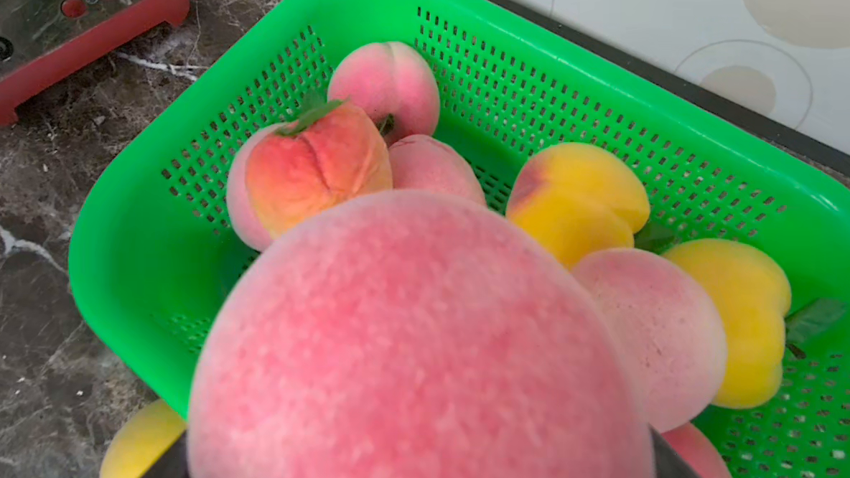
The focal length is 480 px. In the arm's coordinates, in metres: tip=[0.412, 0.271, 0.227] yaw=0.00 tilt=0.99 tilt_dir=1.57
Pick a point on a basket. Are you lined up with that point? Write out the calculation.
Basket: pixel (823, 453)
Where the gripper would land if lowered vertically: (419, 447)
Gap right in the picture ≈ 0.179 m
Gap up in the picture ≈ 0.005 m
Picture right, in the arm's axes = (cos(yaw), sin(yaw)) = (cos(0.00), sin(0.00)) = (1.000, 0.000)
Picture up, in the arm's axes = (-sin(yaw), cos(yaw)) = (0.000, 1.000)
Move = gap right × picture right + gap up × picture up = 0.179 × (1.000, 0.000) + 0.005 × (0.000, 1.000) = (0.179, 0.005) m
Target = tip + move = (0.412, 0.271) + (0.179, 0.005) = (0.591, 0.276) m
Distance to move = √(0.179² + 0.005²) = 0.179 m
Lined up (within 0.02 m)? 0.179 ≥ 0.02, so no
